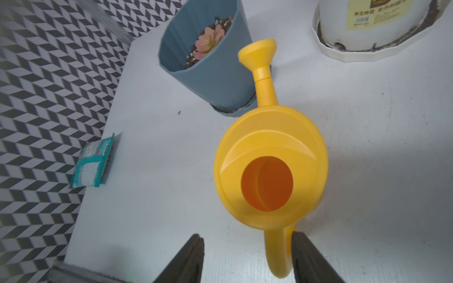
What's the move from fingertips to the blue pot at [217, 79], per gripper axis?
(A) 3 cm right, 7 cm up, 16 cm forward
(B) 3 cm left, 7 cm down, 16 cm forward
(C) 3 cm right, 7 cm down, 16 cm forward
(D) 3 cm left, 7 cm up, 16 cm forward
(D) 3 cm left, 7 cm up, 16 cm forward

